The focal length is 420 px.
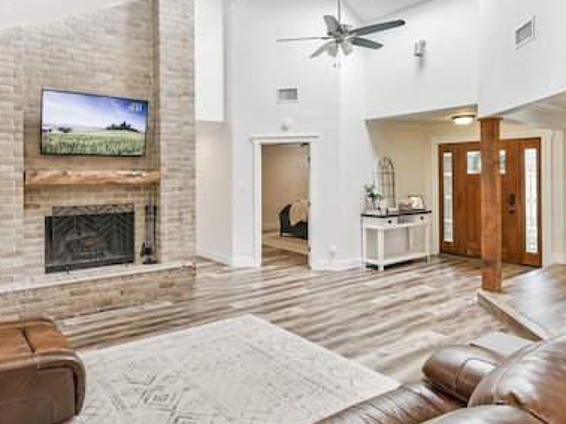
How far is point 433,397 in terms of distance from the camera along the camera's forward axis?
2.00 metres

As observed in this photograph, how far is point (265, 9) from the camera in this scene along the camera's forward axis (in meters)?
6.17

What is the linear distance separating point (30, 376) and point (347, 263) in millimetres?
4955

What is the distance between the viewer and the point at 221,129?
6.48 metres

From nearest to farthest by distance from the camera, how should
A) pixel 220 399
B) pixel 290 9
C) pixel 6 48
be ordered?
1. pixel 220 399
2. pixel 6 48
3. pixel 290 9

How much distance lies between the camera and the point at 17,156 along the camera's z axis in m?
3.85

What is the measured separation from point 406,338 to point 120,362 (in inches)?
94.7

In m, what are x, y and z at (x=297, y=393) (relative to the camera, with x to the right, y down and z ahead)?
(0.07, 1.16, 2.86)

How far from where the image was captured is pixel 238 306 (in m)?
4.58

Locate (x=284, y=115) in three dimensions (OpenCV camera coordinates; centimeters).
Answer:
(-1, -149, 637)

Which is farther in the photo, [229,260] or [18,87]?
[229,260]

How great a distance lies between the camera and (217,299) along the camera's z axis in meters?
4.83

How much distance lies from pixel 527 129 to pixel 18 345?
277 inches

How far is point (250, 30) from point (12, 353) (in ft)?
17.6

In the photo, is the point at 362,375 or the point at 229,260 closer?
the point at 362,375

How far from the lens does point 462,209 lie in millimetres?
7543

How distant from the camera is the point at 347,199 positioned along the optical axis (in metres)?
6.56

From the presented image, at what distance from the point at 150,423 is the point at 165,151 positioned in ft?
10.2

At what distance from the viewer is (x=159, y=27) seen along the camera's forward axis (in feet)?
15.4

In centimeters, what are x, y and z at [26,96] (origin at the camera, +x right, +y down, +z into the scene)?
(-270, -121, 401)

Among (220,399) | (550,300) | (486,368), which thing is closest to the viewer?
(486,368)

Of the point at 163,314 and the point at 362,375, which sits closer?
the point at 362,375

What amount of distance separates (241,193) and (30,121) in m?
3.16
